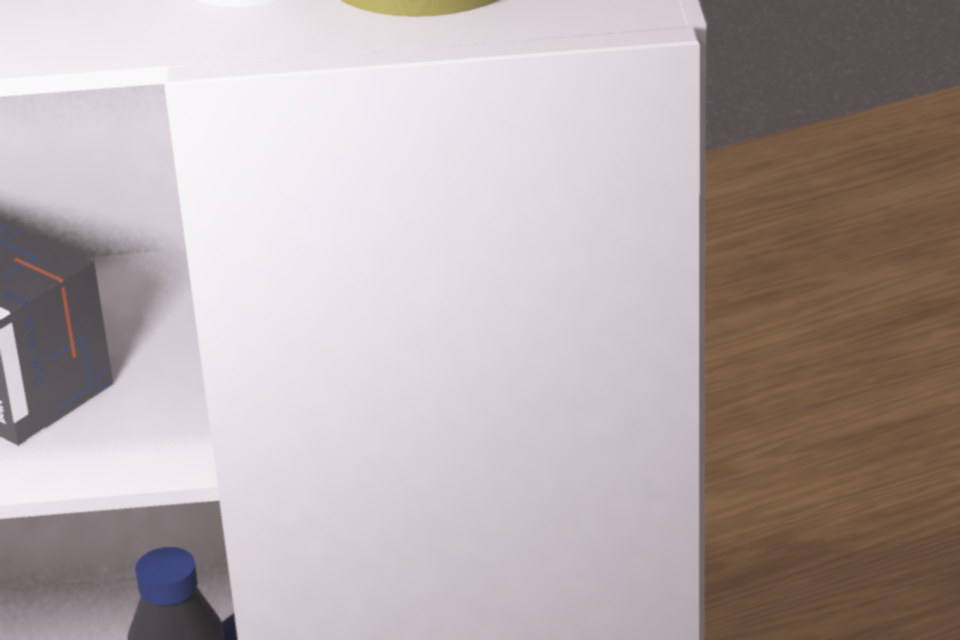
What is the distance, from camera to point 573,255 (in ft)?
3.67

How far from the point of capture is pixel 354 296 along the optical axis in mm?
1121

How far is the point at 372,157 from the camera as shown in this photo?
1.08 metres

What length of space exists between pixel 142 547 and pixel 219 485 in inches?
12.61

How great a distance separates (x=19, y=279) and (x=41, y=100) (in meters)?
0.14

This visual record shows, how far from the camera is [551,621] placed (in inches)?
48.59

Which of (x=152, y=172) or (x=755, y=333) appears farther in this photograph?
(x=755, y=333)

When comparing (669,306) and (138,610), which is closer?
(669,306)

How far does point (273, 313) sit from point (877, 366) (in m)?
1.00

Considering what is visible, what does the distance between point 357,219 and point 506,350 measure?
9.7 centimetres

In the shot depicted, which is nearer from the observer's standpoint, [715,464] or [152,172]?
[152,172]

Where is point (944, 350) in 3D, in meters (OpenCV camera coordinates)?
(0.374, 0.025, 2.045)

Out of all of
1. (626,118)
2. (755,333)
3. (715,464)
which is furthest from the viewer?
(755,333)

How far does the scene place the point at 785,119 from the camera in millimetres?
3749

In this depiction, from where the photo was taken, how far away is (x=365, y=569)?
1207mm

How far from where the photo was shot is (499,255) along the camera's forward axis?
1.11 m

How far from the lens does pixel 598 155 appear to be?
1091 millimetres

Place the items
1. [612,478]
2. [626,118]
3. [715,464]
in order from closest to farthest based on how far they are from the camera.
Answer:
[626,118]
[612,478]
[715,464]

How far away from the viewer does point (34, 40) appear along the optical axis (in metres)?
1.09

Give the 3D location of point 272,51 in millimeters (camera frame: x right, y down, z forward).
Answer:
(-88, -114, 1075)

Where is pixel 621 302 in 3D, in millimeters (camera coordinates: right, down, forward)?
(63, -8, 1134)

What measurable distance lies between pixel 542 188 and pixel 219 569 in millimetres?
480

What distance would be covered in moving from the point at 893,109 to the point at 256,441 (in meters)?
1.33
